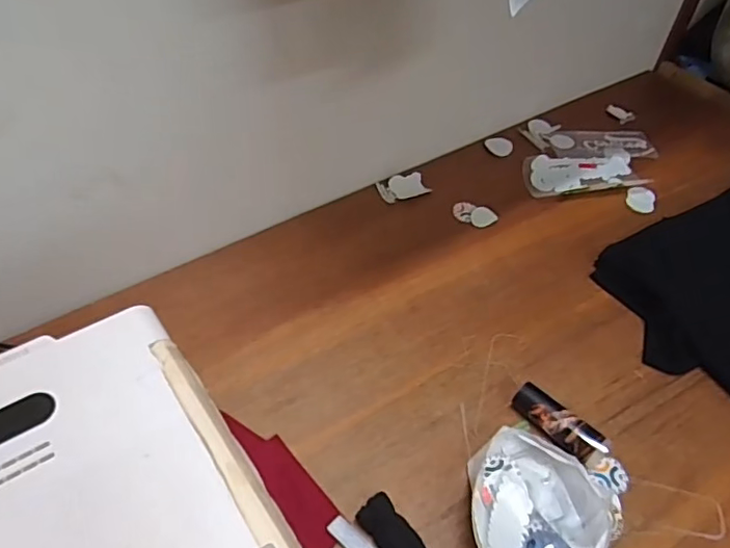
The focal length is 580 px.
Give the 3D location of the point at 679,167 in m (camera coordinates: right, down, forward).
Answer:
(0.714, -0.240, 1.325)

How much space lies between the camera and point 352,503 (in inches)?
30.40

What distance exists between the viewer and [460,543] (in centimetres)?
74.3

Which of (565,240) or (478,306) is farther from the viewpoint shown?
(565,240)

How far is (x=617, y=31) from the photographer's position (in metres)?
1.503

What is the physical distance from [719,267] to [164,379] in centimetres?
93.3

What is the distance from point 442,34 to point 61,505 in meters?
1.050

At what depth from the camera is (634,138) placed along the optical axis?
137.1 centimetres

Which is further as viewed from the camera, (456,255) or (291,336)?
(456,255)

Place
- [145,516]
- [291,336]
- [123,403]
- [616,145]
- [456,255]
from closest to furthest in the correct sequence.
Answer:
[145,516]
[123,403]
[291,336]
[456,255]
[616,145]

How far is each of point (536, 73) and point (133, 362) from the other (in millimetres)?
1223

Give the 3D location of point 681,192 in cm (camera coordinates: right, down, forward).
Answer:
(67.7, -17.3, 124.9)

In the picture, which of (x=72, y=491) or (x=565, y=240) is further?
(x=565, y=240)

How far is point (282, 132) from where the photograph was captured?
111.2 cm

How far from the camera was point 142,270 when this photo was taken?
1072mm

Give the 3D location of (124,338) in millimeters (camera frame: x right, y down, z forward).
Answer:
(-298, 80, 715)

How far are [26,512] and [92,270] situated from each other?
532 mm

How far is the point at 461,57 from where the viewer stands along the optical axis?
1.279 m

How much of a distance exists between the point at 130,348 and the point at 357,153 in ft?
2.224

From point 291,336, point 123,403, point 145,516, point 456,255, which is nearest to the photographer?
point 145,516

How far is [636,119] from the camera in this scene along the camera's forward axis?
4.740 ft

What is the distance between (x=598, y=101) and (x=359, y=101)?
0.711m

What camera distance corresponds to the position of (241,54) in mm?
991
